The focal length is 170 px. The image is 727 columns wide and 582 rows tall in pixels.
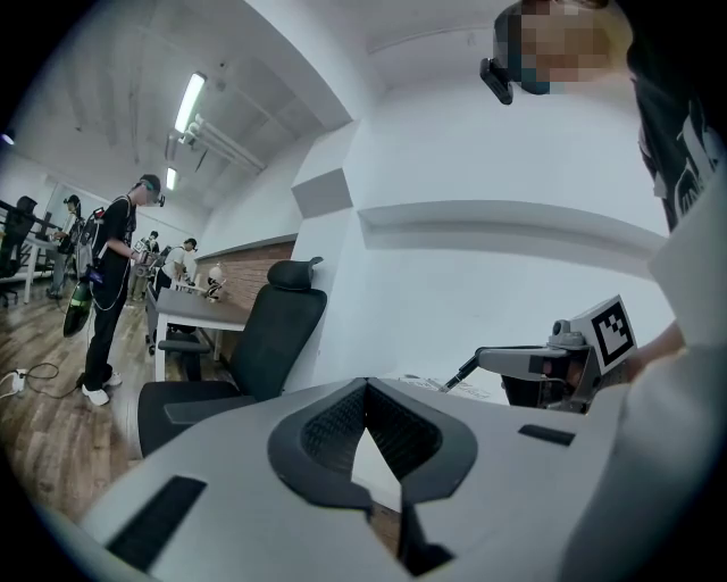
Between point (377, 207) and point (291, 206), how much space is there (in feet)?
2.933

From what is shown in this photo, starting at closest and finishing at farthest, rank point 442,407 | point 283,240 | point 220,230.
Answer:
point 442,407 → point 283,240 → point 220,230

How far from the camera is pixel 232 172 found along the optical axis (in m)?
2.462

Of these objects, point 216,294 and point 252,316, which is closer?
point 252,316

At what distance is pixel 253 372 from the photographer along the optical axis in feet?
2.005

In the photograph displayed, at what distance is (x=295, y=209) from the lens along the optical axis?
48.67 inches

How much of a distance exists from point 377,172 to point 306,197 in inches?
17.41

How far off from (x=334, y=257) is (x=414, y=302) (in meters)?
0.433

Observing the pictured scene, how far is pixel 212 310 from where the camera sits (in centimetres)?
101.8

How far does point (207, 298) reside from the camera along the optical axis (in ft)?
4.759

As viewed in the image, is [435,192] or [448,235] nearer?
[435,192]

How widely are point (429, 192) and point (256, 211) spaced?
190.9 centimetres

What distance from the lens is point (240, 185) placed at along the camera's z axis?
2.622 m

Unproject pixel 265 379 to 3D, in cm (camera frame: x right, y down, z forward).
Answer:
(-37.9, 33.7, 56.4)

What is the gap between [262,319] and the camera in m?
0.730

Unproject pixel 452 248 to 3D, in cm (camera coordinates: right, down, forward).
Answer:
(40.6, -19.8, 72.4)

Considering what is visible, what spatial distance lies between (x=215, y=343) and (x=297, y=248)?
1768 mm

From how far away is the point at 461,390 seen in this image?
448 mm

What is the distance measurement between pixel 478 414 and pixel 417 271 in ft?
2.539

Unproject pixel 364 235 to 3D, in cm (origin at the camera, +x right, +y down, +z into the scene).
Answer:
(0.0, -31.0, 92.9)

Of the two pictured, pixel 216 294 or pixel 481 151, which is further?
pixel 216 294

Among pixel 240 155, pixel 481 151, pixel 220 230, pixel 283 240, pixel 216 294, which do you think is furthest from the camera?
pixel 220 230

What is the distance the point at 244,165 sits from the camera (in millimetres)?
2016
